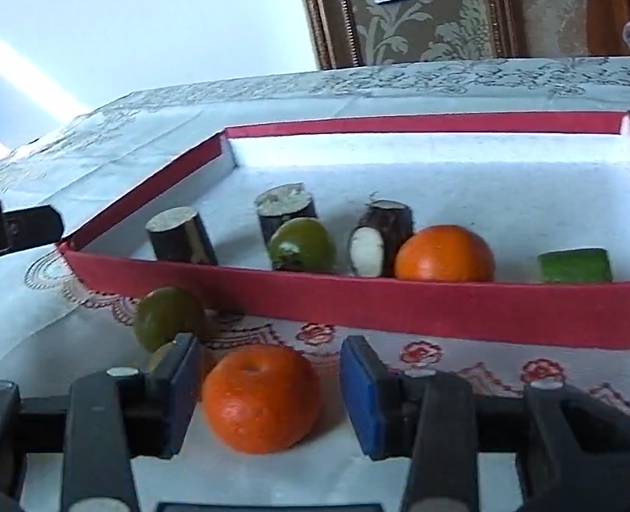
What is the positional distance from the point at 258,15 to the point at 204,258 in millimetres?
794

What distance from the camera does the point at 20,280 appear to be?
37.5 centimetres

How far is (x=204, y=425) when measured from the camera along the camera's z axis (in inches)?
8.83

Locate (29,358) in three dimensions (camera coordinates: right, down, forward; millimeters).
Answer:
(-154, 59, 287)

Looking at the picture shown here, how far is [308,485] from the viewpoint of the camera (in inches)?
7.52

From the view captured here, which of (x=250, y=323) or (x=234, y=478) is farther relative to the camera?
(x=250, y=323)

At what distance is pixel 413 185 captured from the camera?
1.241 ft

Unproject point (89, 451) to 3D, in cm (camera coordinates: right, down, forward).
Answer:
(-2.9, 2.6, 6.9)

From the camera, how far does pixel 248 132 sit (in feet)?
1.495

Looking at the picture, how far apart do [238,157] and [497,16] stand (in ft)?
2.666

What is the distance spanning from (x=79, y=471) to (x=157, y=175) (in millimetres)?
365

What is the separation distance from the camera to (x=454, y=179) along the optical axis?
0.370 meters

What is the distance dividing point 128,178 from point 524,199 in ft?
1.178

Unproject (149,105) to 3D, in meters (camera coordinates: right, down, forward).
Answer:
(-0.240, -0.218, 0.803)

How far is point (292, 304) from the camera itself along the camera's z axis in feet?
0.888

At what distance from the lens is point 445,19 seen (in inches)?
40.12

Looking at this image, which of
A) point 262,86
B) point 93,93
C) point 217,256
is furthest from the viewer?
point 93,93

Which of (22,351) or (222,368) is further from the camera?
(22,351)

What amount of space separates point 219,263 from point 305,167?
129mm

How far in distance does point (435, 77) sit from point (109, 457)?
2.016 ft

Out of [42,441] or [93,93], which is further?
[93,93]

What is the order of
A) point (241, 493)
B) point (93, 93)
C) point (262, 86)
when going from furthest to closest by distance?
point (93, 93) > point (262, 86) > point (241, 493)

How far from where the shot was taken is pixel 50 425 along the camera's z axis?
0.083 meters
